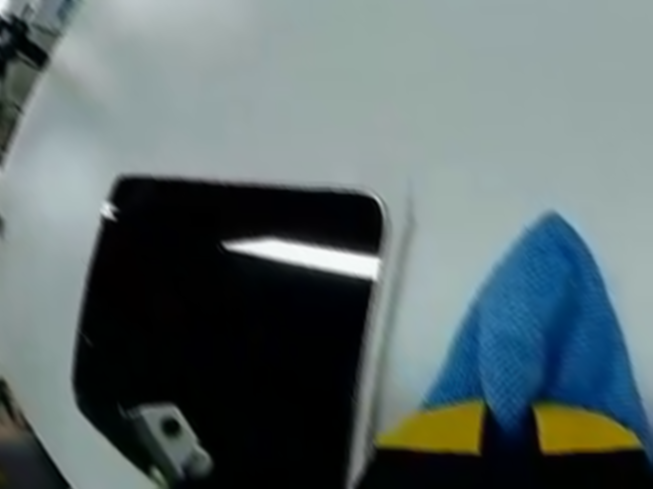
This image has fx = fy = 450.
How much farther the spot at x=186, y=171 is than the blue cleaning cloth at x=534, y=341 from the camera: 14.9 centimeters.
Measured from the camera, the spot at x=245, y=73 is 24.7 centimeters away.
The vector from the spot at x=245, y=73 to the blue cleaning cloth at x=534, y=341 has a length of 21.7 centimeters.
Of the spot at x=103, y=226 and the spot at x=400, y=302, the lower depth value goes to the spot at x=400, y=302.
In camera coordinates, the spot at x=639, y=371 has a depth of 10.4 centimeters.
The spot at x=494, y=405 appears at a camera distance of 9.3 centimeters.
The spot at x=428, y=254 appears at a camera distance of 15.1 centimeters.
